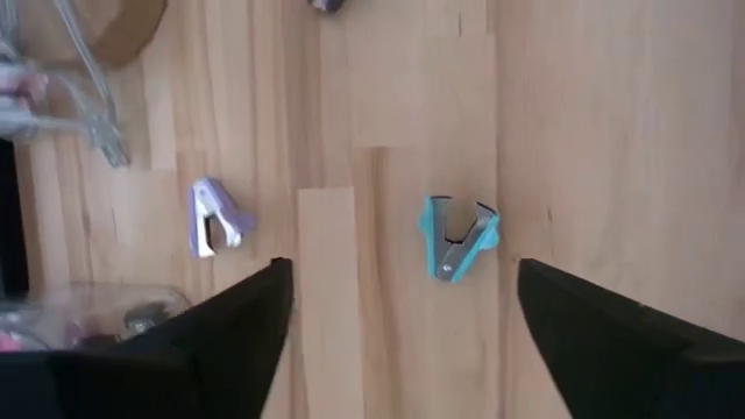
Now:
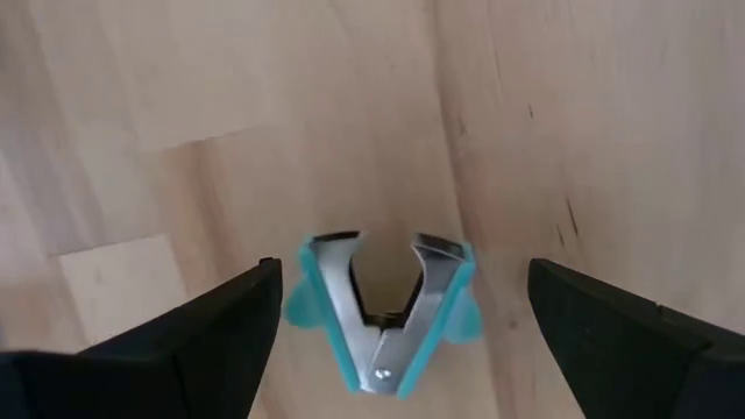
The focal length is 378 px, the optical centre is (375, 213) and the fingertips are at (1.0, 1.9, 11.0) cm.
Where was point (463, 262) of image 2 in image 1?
[496, 214]
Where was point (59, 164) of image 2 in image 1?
[312, 143]
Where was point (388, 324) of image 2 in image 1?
[455, 242]
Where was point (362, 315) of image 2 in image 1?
[445, 236]
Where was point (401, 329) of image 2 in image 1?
[460, 244]
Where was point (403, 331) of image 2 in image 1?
[461, 245]
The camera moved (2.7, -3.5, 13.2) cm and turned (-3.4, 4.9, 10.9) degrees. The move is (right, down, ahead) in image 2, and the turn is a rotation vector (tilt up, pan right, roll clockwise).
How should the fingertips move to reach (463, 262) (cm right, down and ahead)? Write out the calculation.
Same point in image 1: (496, 214)
Lens distortion: small
With the camera's turn undone = (496, 214) rotated by (3.4, -4.9, -10.9) degrees = (458, 172)
Disparity in y = 172 - 262 = -90 px
Pixels from centre = 172 - 213 = -41 px
Depth = (focal length * move down - pixels from centre * move ahead) / disparity = (378 * (-3.5) - (-41) * 13.2) / (-90) = (-1323 - (-541.2)) / (-90) = -781.8 / (-90) = 8.7 cm
Right of the camera = (x - centre x) * depth / focal length = (463 - 375) * 8.7 / 378 = 2.0 cm
Down from the camera = (y - centre y) * depth / focal length = (262 - 213) * 8.7 / 378 = 1.1 cm
Offset = (right, down, depth) - fingertips = (2.0, 1.1, 8.7) - (1.0, 1.9, 11.0) = (1.0, -0.8, -2.3) cm
If I closed now, would that point be between the fingertips? maybe
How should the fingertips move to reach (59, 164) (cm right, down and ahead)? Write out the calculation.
Same point in image 1: (312, 143)
Lens distortion: small
With the camera's turn undone = (312, 143) rotated by (3.4, -4.9, -10.9) degrees = (263, 135)
Disparity in x = 263 - 59 = 204 px
Pixels from centre = 263 - 375 = -112 px
Depth = (focal length * move right - pixels from centre * move ahead) / disparity = (378 * 2.7 - (-112) * 13.2) / 204 = (1020.6 - (-1478.4)) / 204 = 2499 / 204 = 12.2 cm
Right of the camera = (x - centre x) * depth / focal length = (59 - 375) * 12.2 / 378 = -10.2 cm
Down from the camera = (y - centre y) * depth / focal length = (164 - 213) * 12.2 / 378 = -1.6 cm
Offset = (right, down, depth) - fingertips = (-10.2, -1.6, 12.2) - (1.0, 1.9, 11.0) = (-11.2, -3.5, 1.2) cm
If I closed now, would that point be between the fingertips? no
